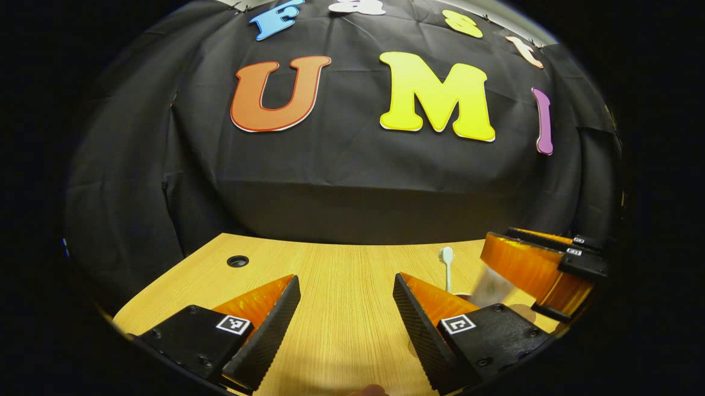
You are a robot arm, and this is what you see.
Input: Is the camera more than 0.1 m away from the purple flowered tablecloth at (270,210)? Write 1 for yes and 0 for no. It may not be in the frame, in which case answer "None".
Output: None
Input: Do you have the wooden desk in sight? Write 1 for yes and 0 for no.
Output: 1
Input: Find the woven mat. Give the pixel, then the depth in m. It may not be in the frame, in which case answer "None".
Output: None
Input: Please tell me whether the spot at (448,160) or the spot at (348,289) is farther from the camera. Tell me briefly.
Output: The spot at (448,160) is the farther one.
